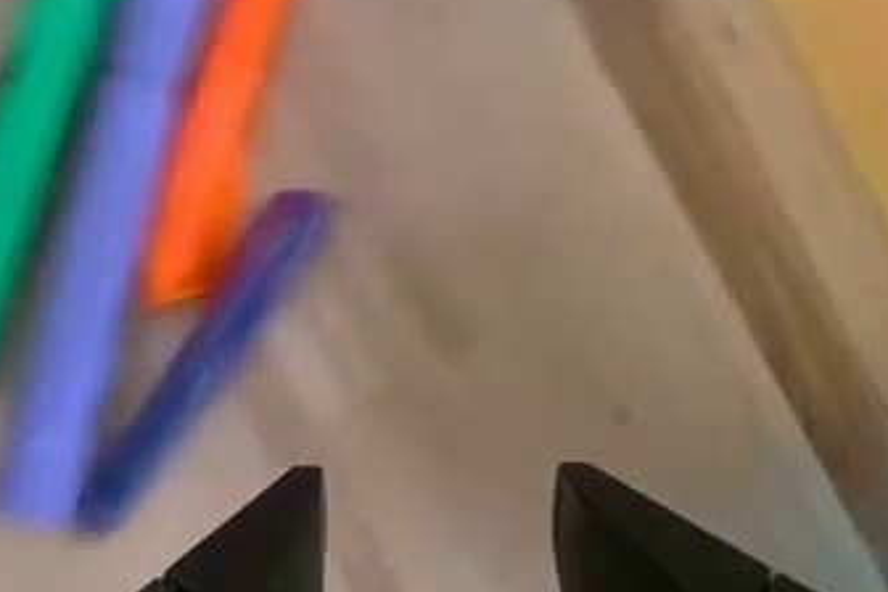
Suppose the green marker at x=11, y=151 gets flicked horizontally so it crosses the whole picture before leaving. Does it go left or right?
Right.
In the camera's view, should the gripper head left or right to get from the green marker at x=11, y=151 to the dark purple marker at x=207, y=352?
Right.
